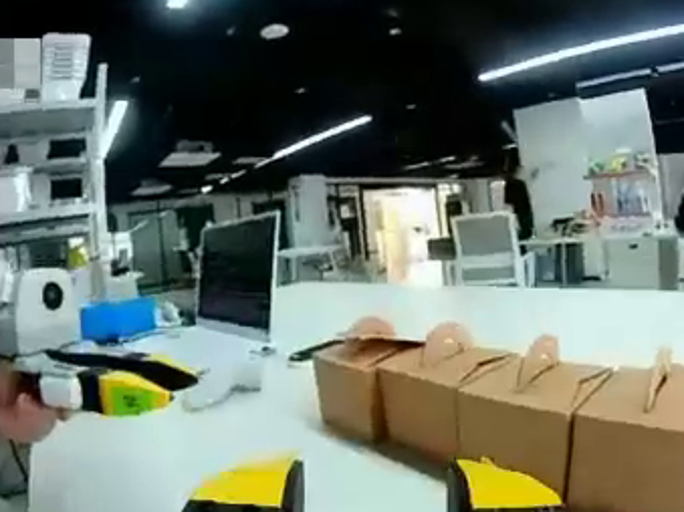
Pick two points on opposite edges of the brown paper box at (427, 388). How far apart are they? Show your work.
True span: about 12.6 cm
Opposite edges: (399, 442), (462, 326)
Span in pixels = sqrt((462 - 399)^2 + (442 - 326)^2) = 132 px
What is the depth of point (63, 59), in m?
1.678
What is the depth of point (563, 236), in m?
3.350
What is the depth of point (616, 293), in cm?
94.0
